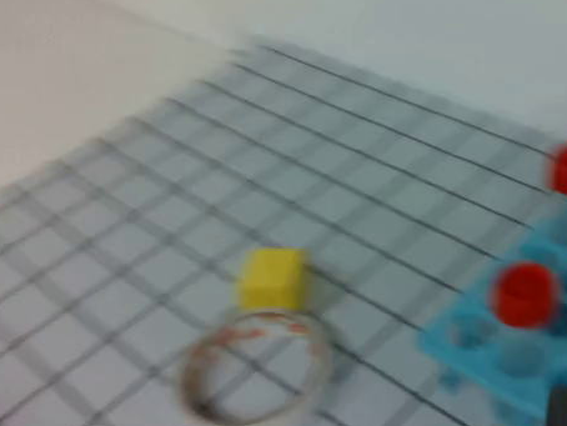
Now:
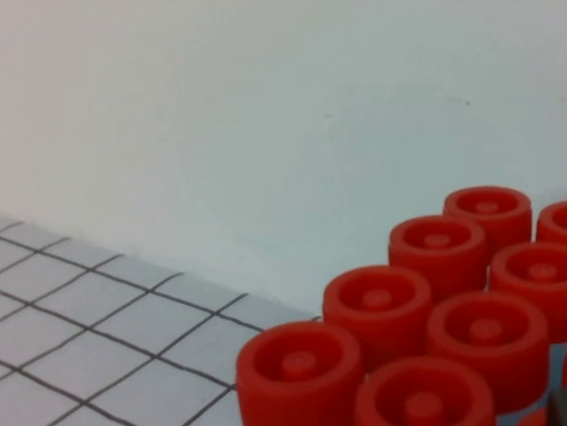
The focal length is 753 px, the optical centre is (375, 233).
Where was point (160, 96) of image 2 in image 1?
out of view
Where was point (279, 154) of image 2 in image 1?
[533, 30]
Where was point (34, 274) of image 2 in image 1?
[355, 96]
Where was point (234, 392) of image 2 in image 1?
[498, 174]
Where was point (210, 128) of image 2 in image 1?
[487, 10]
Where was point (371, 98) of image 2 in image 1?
out of view
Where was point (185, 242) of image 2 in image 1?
[457, 80]
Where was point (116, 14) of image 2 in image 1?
out of view
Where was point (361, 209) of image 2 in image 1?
out of view
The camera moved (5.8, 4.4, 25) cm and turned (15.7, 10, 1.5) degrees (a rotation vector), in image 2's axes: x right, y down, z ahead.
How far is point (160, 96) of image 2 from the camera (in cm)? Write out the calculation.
In image 1: out of view, so can't triangulate
Depth by eye ≈ 37.3 cm
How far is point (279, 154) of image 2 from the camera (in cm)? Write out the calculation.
In image 1: (533, 30)
Lens distortion: small
With the camera's turn undone = (533, 30) rotated by (-15.7, -10, -1.5) degrees = (393, 241)
Parallax in x = 393 - 279 = 114 px
Pixels from centre = 393 - 375 = 18 px
Depth = (focal length * move right - pixels from centre * move ahead) / parallax = (753 * 5.8 - 18 * 25) / 114 = (4367.4 - 450) / 114 = 3917.4 / 114 = 34.4 cm
